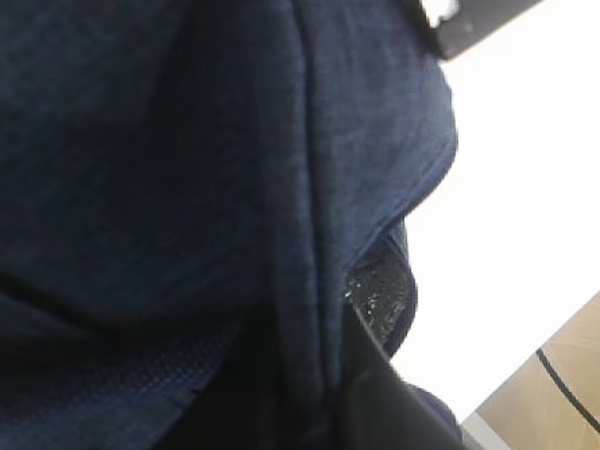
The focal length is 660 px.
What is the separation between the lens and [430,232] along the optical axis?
1.169 ft

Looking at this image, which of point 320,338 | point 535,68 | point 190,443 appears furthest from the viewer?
point 535,68

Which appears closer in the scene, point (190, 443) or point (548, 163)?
point (190, 443)

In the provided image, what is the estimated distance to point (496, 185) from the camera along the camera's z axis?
373 mm

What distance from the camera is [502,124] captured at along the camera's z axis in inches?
14.56

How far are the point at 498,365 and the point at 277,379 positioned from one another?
320 mm

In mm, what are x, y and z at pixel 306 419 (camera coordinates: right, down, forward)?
(1, 26, 92)

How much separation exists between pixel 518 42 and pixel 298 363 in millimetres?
323

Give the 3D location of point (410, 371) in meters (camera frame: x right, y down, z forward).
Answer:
(0.058, 0.077, 0.359)

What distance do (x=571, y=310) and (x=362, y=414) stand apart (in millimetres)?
359

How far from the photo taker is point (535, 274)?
392 mm

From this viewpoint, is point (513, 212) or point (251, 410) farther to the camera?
point (513, 212)

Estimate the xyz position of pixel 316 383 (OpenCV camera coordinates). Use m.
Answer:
(0.002, 0.023, 0.099)

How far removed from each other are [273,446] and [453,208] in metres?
0.30

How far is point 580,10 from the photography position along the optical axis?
0.39 m

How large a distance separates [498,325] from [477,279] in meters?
0.03

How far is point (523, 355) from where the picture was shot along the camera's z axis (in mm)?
394

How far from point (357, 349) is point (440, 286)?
0.27m

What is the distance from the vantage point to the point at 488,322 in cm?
37.9

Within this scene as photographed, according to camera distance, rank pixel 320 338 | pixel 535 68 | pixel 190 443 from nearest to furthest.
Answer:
pixel 190 443
pixel 320 338
pixel 535 68

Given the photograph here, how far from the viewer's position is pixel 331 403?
0.09 m

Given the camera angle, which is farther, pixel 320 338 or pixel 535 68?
pixel 535 68

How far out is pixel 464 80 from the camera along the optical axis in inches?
13.98
